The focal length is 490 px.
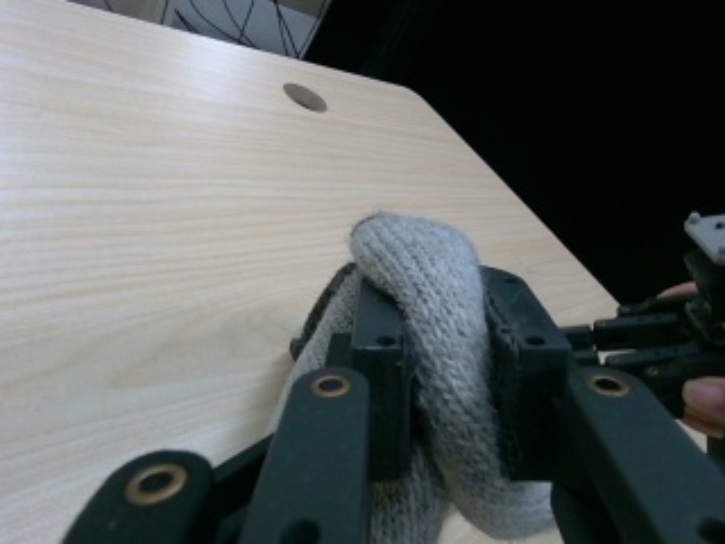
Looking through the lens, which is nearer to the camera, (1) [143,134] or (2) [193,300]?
(2) [193,300]

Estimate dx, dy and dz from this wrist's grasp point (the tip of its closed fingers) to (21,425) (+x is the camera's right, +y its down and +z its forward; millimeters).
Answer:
(-144, 49, 79)

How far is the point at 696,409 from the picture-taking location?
0.246 meters

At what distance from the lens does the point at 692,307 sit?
0.278 m

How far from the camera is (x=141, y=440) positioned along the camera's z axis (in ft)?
0.677

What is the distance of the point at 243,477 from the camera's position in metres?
0.068

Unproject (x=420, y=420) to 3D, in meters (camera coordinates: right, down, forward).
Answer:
(0.010, 0.026, 0.086)

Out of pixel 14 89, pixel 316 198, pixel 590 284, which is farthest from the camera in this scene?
pixel 590 284

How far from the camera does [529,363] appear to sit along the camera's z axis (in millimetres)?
75

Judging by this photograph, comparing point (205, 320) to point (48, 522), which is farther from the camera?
point (205, 320)

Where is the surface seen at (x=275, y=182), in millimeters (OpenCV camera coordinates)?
(-66, -68, 380)

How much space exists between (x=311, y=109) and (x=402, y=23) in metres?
1.021

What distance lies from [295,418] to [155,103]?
36.8 centimetres

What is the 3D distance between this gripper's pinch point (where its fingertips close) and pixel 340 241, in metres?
0.263

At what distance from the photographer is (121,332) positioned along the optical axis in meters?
0.236

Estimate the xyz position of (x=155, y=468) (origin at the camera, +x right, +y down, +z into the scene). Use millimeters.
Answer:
(-25, 24, 61)

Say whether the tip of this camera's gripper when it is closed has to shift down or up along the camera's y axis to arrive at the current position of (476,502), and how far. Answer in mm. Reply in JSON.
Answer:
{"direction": "down", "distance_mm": 32}

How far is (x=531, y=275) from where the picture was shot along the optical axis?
1.583ft

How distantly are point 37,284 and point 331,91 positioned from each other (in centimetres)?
40.5

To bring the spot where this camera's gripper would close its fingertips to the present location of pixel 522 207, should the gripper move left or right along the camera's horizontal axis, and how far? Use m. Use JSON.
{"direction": "right", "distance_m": 0.180}

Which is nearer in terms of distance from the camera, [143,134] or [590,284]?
[143,134]

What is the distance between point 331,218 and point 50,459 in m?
0.244

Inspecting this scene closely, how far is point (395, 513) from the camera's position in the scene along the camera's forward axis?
0.085 metres

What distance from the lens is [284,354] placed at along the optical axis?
0.272 m

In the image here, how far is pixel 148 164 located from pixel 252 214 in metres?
0.070

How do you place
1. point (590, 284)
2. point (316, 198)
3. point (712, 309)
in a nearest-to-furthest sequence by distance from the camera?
1. point (712, 309)
2. point (316, 198)
3. point (590, 284)

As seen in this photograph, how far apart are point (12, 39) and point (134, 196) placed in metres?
0.153
